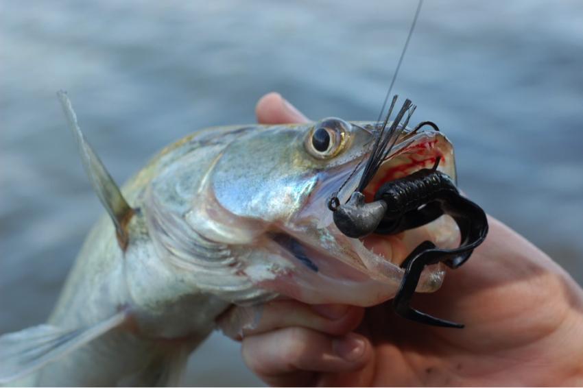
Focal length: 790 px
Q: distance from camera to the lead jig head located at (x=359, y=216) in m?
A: Its depth is about 0.233 m.
